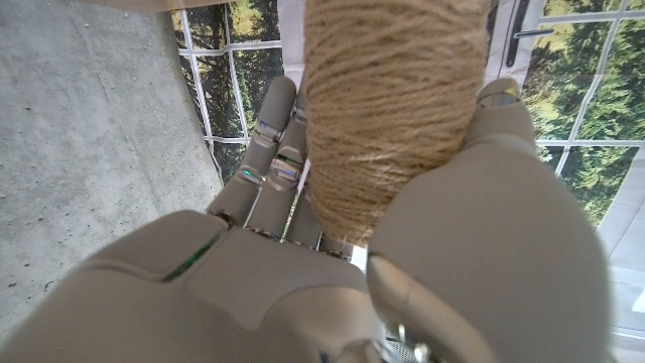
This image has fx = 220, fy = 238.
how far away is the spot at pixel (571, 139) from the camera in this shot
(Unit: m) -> About 0.451 m
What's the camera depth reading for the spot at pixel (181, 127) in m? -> About 0.631 m
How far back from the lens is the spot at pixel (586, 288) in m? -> About 0.040 m
